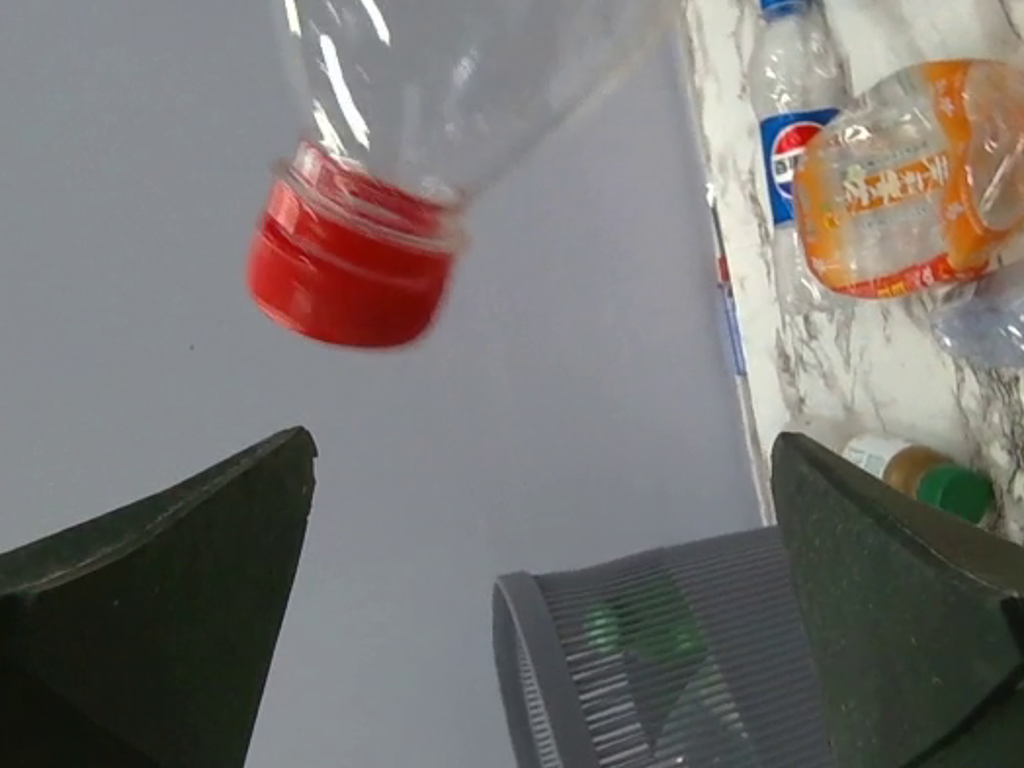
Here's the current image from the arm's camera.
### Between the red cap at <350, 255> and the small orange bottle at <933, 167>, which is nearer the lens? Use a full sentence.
Between the red cap at <350, 255> and the small orange bottle at <933, 167>, the nearer to the camera turns out to be the red cap.

